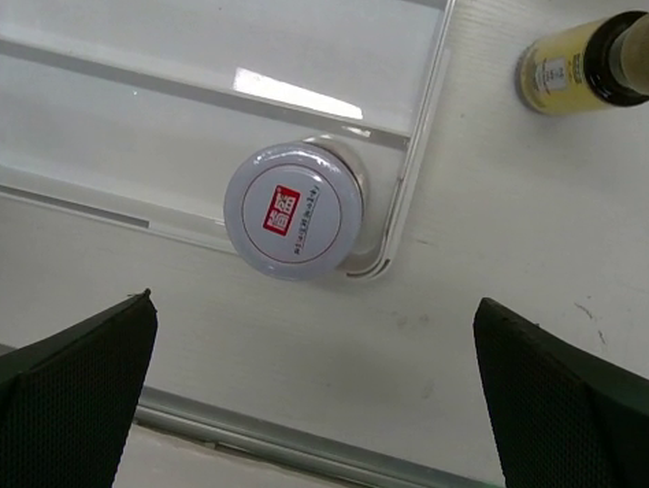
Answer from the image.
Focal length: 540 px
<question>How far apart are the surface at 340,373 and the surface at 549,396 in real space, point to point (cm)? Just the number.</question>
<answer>28</answer>
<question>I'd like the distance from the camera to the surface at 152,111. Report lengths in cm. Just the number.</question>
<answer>33</answer>
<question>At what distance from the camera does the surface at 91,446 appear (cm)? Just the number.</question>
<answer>11</answer>
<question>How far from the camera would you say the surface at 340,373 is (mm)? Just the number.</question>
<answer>368</answer>
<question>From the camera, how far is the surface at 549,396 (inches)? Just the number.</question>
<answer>4</answer>
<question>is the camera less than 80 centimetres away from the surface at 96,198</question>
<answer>Yes.</answer>
